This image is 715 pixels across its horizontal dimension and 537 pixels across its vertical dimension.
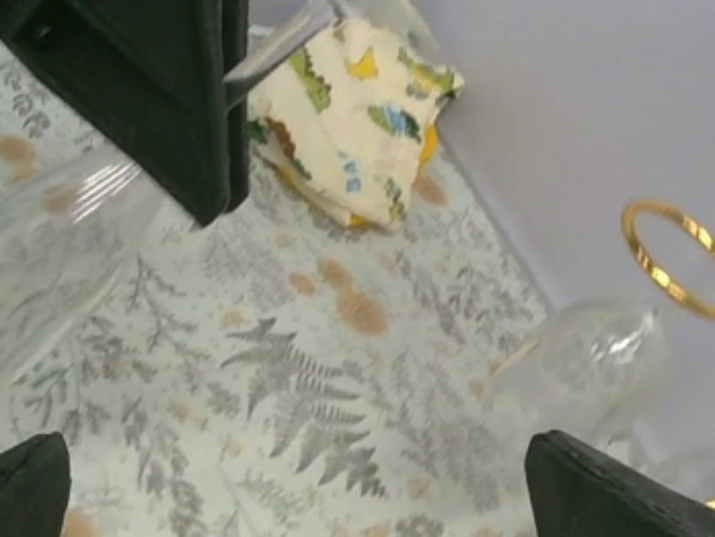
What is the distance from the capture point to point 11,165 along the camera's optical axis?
1.838 ft

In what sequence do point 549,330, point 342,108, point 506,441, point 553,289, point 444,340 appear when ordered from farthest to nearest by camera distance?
point 553,289
point 342,108
point 444,340
point 506,441
point 549,330

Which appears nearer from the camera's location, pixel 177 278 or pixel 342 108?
pixel 177 278

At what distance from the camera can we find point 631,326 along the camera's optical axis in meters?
0.402

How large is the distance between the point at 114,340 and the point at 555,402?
277mm

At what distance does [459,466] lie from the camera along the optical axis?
0.601 m

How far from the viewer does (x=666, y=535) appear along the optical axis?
9.3 cm

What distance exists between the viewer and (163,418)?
49.1cm

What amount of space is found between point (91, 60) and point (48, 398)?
277 mm

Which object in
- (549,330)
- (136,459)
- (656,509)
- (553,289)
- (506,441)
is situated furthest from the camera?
(553,289)

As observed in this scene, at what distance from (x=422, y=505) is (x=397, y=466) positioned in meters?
0.032

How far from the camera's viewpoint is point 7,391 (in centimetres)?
44.7

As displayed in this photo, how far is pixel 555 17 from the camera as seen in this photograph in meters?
0.834

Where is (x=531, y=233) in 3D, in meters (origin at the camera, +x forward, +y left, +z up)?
(0.862, -0.180, 0.035)

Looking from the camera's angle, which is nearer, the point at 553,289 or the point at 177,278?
the point at 177,278

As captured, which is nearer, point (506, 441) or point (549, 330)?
point (549, 330)

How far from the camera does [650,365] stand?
15.61 inches

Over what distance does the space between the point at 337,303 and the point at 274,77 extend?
20.4cm

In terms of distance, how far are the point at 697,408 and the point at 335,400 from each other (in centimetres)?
35.6

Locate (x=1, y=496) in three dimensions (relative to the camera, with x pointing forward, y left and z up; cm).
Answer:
(11.0, 5.1, -3.3)

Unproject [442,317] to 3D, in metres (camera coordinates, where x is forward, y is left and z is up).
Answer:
(0.710, -0.074, -0.044)

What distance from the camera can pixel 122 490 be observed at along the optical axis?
0.445m

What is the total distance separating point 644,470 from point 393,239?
1.021 feet
